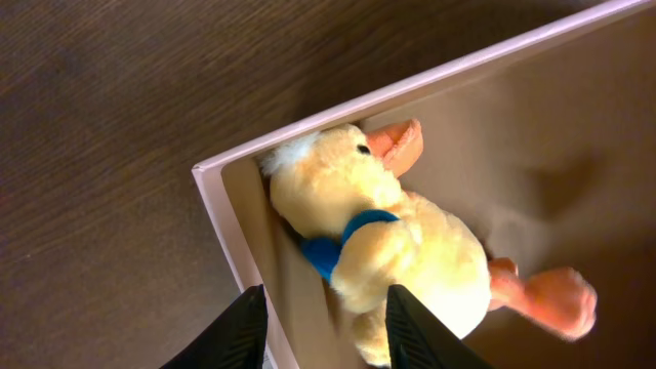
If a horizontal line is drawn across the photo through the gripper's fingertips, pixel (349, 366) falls below it.
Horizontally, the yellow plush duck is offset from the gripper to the right.
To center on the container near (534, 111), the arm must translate right.
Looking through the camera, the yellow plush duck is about 4.4 inches away.
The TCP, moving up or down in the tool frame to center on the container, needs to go 1.2 inches up.
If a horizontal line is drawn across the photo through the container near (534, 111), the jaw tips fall below it.
